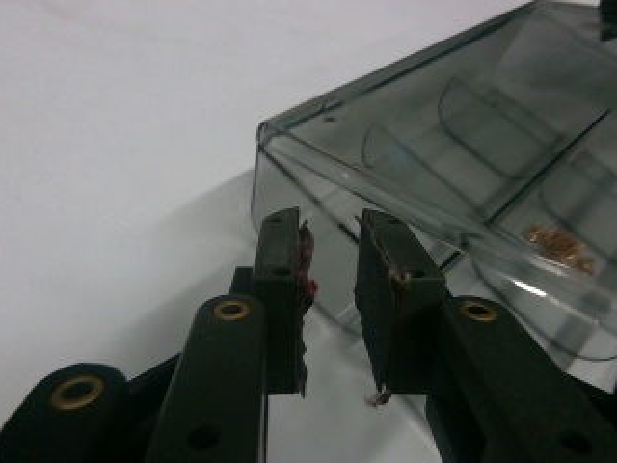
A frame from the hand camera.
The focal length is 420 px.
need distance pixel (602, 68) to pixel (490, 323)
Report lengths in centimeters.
20.3 centimetres
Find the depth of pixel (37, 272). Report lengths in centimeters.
13.5 centimetres
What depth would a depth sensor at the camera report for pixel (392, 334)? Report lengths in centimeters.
7.5 centimetres
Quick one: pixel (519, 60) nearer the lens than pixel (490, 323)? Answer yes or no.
no
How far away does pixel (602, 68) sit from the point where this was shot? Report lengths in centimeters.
20.8 centimetres
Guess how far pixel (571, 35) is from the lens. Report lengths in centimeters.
20.5 centimetres
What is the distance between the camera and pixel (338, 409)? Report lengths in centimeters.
13.0 centimetres
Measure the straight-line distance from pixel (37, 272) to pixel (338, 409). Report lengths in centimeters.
10.8 centimetres
